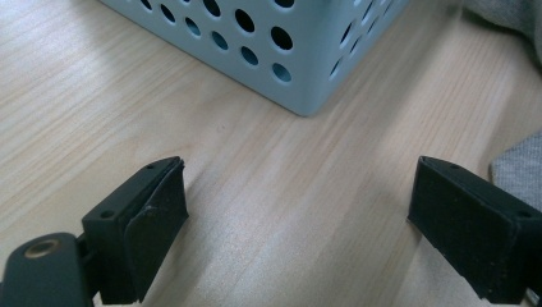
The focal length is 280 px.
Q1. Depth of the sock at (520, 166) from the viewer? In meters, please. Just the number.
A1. 0.107

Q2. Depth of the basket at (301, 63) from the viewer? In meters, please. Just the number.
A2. 0.096

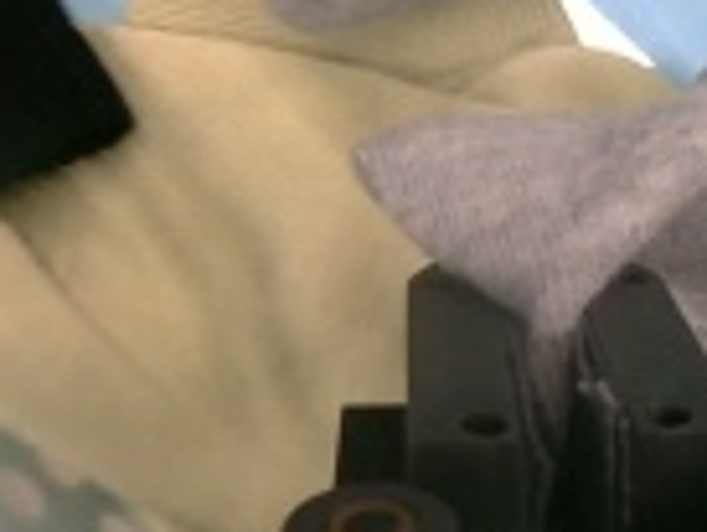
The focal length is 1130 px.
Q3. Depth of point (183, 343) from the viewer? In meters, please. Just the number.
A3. 0.183

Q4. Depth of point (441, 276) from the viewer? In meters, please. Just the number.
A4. 0.126

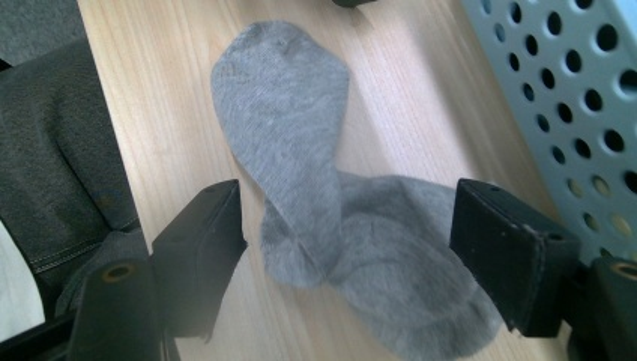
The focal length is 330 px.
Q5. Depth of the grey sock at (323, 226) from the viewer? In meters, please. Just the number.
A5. 0.145

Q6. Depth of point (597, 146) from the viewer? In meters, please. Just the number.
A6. 0.114

